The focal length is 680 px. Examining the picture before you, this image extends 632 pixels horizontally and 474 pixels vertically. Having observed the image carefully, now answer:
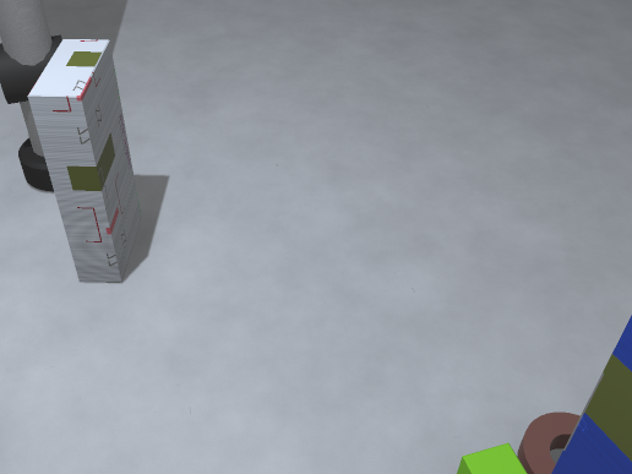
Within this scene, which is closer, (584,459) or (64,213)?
(584,459)

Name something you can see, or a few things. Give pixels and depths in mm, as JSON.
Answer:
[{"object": "box", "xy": [88, 157], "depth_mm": 502}]

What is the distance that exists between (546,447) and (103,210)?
371 millimetres

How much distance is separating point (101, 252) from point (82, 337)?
0.235 ft

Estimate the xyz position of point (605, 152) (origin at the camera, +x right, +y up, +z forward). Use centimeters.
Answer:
(32.3, 9.5, 76.7)

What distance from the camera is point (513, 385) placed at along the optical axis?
530 millimetres

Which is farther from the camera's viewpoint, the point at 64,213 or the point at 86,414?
the point at 64,213

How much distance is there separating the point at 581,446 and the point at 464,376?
0.290 meters

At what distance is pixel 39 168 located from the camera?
2.168ft

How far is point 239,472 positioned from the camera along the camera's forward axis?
46.8cm

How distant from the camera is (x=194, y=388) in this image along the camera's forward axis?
51.6 cm

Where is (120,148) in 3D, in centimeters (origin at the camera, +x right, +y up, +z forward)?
(-16.8, 7.6, 57.4)

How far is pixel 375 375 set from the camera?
0.532 meters

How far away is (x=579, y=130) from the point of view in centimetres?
79.9

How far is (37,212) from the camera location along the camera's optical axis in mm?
660

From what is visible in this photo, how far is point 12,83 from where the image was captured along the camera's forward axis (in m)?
0.600

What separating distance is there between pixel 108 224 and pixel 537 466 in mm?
365
